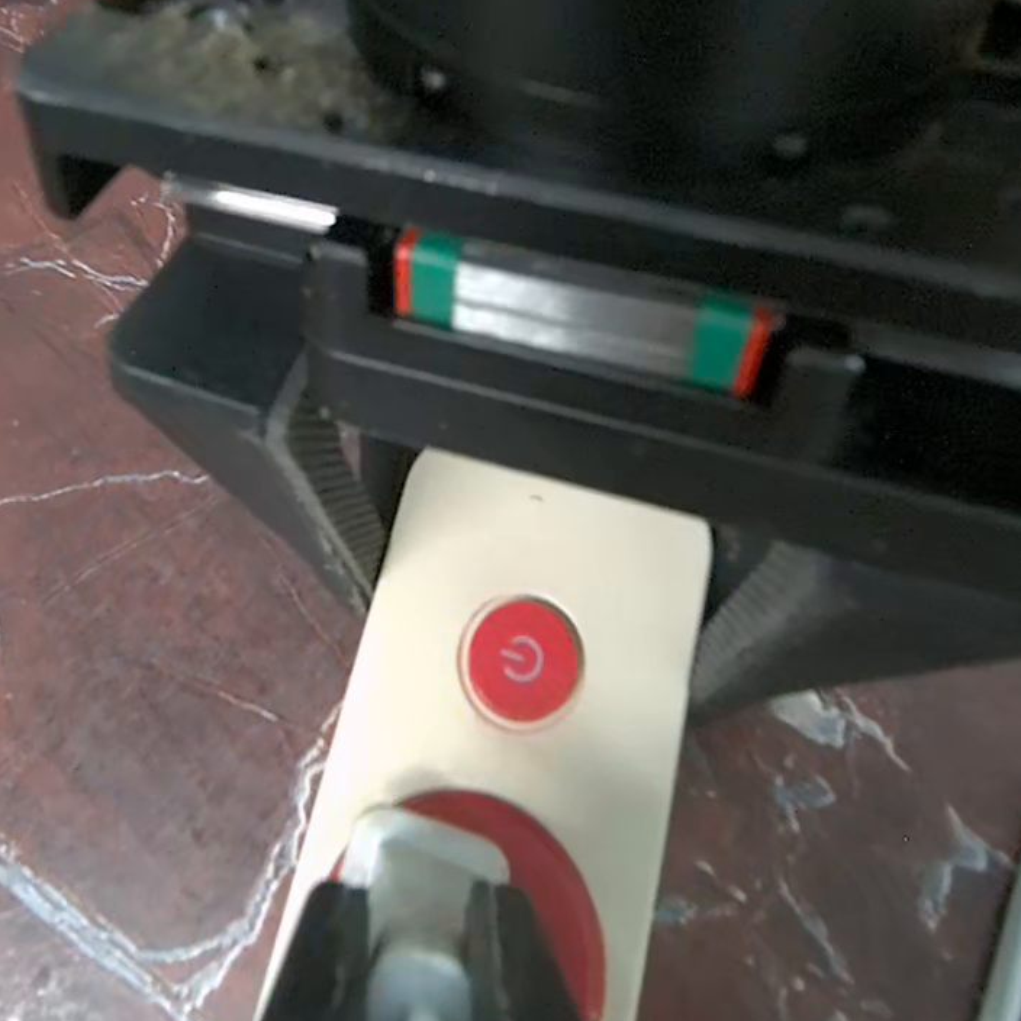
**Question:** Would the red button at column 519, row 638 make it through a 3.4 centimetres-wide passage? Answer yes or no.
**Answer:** yes

